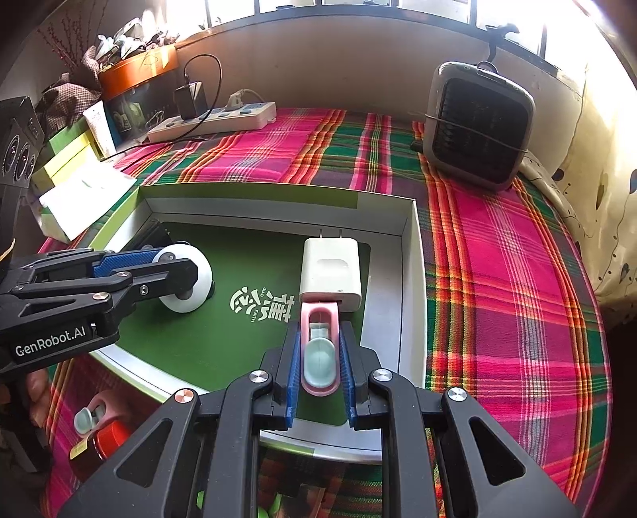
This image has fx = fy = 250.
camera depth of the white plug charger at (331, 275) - 5.1 inches
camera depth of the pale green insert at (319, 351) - 4.1 inches
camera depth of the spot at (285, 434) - 3.9 inches
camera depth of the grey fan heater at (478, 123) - 6.8 inches
